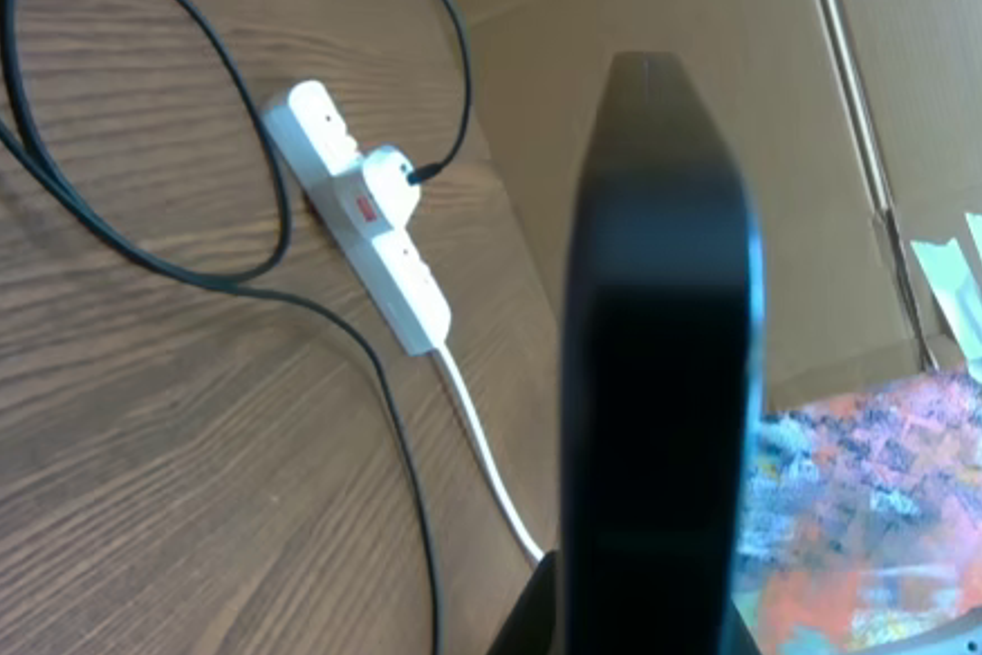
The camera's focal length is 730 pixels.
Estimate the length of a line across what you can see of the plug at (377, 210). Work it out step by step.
Physical span ≈ 20.2 cm
Edge pixels: (298, 84), (449, 323)
Apparent span = √((449 - 298)² + (323 - 84)²) = 283 px
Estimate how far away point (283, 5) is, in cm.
53.5
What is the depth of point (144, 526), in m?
0.297
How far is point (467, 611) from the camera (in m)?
0.524
